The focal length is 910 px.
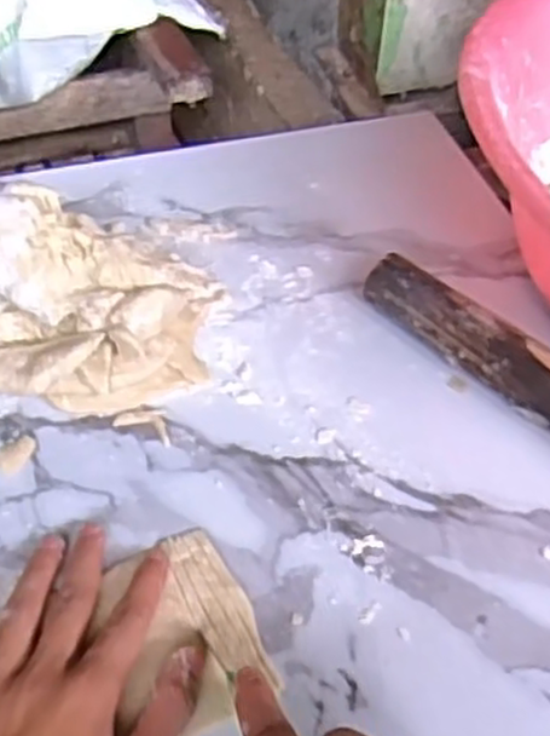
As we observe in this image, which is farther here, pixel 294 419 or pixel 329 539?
pixel 294 419

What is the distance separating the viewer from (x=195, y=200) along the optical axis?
0.649m

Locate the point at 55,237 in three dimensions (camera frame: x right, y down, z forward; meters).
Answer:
(-0.123, -0.072, 0.523)

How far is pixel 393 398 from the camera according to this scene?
0.517 meters

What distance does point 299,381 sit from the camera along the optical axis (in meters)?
0.529

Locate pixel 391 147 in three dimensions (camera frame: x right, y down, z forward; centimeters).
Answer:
(8.5, -16.0, 68.1)

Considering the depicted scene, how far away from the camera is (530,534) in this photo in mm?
456

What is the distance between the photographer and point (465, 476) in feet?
1.574

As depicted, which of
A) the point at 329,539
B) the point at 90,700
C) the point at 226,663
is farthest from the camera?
the point at 329,539

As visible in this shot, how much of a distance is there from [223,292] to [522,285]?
0.191 m

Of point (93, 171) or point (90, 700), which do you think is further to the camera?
point (93, 171)

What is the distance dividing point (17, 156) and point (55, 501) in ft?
3.055

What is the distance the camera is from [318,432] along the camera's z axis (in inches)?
19.75

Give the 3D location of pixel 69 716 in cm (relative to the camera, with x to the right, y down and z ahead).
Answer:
(-8.1, 13.8, 35.5)

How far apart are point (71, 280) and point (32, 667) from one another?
0.749 feet

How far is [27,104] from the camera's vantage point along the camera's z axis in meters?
1.180

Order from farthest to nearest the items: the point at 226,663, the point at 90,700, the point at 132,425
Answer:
the point at 132,425, the point at 226,663, the point at 90,700

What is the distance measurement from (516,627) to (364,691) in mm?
81

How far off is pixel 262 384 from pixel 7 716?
0.234 meters

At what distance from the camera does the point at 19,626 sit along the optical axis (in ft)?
1.296

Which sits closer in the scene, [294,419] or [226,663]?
[226,663]

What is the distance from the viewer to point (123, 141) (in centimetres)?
131.1

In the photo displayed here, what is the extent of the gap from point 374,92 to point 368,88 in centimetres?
1.1
